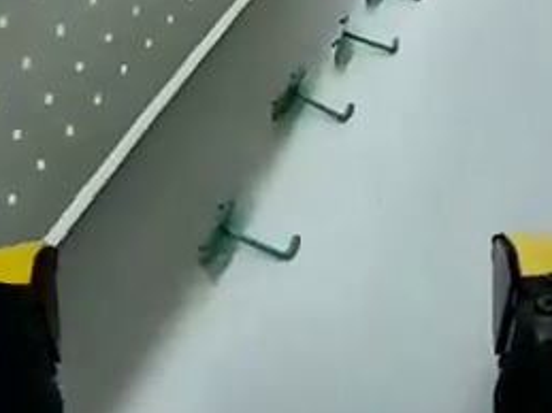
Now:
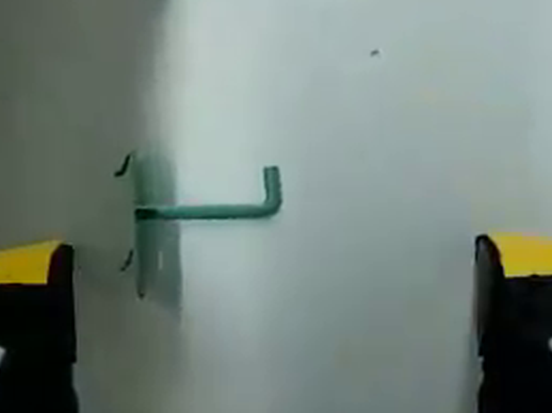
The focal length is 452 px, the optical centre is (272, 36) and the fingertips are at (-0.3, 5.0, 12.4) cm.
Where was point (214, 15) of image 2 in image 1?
[305, 156]
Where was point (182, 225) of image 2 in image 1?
[240, 245]
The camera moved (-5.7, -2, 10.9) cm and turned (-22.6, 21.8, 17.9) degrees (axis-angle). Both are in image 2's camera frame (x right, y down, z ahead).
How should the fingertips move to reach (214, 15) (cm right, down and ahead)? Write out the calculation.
In image 1: (305, 156)
Lens distortion: small
With the camera's turn undone = (305, 156) rotated by (22.6, -21.8, -17.9) degrees = (138, -12)
Shift in x = 138 - 214 = -76 px
Pixels from centre = 138 - 272 = -134 px
Depth = (focal length * move right - pixels from centre * move ahead) / shift = (452 * (-5.7) - (-134) * 10.9) / (-76) = (-2576.4 - (-1460.6)) / (-76) = -1115.8 / (-76) = 14.7 cm
Right of the camera = (x - centre x) * depth / focal length = (214 - 272) * 14.7 / 452 = -1.9 cm
Down from the camera = (y - centre y) * depth / focal length = (15 - 36) * 14.7 / 452 = -0.7 cm
From the fingertips = (right, down, depth) - fingertips = (-1.9, -0.7, 14.7) - (-0.3, 5.0, 12.4) = (-1.6, -5.7, 2.3) cm
If I closed now, would that point be between the fingertips? no
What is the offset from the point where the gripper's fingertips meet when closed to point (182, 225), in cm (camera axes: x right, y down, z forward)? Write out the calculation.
In image 1: (240, 245)
Lens distortion: too large to triangulate
Estimated depth: about 12.2 cm
Right of the camera: about -2.6 cm
Down from the camera: about 5.5 cm
From the fingertips = (right, down, depth) - fingertips = (-2.6, 5.5, 12.2) - (-0.3, 5.0, 12.4) = (-2.3, 0.5, -0.2) cm
If I closed now, would that point be between the fingertips? maybe
